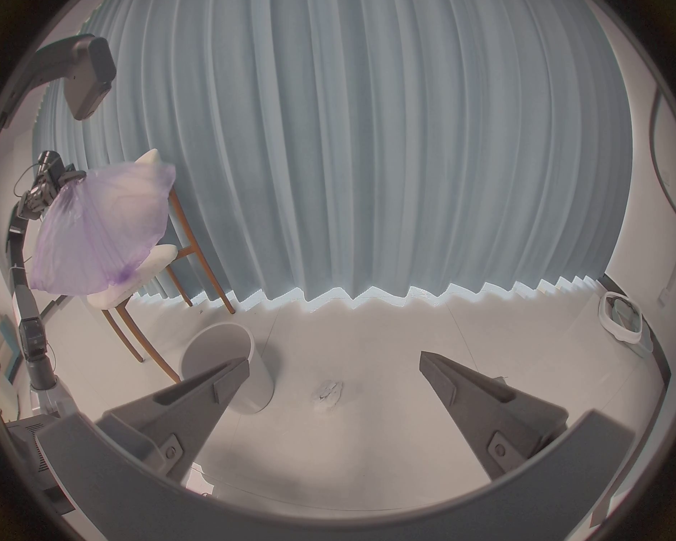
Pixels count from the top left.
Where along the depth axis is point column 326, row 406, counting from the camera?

0.481 metres.

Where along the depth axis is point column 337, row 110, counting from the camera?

0.460 metres.

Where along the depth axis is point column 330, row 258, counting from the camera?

0.837 metres.

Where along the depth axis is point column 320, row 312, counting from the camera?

0.848 metres.

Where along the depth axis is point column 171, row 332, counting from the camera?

0.757 metres.

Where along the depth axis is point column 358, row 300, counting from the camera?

0.893 metres.

